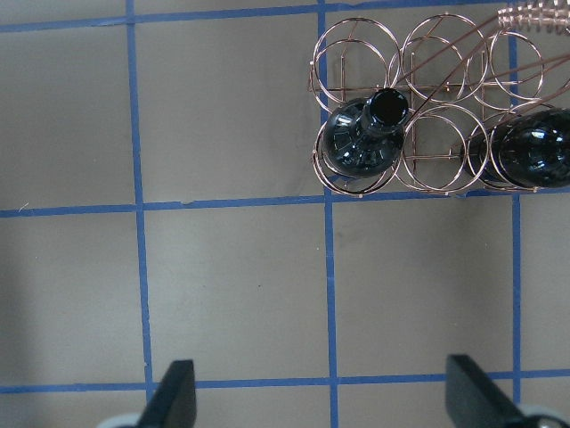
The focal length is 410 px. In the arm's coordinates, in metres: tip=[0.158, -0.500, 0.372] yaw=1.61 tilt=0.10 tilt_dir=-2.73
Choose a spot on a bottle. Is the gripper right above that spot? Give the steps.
Bottle: at (349, 131)
Spot straight below the gripper: (308, 258)
Error right in the image: about 0.035 m
Error up in the image: about 0.126 m
Image right, in the arm's axes = (cos(yaw), sin(yaw)) = (cos(1.61), sin(1.61)) = (-0.039, 0.999)
Image up, in the arm's axes = (-sin(yaw), cos(yaw)) = (-0.999, -0.039)
Move = error right * image right + error up * image up = 0.035 * (-0.039, 0.999) + 0.126 * (-0.999, -0.039) = (-0.127, 0.030) m
New position = tip + move = (0.158, -0.500) + (-0.127, 0.030) = (0.031, -0.470) m
Length of the move = sqrt((-0.127)^2 + 0.030^2) = 0.130 m
Lined up (within 0.02 m)? 0.130 >= 0.02, so no
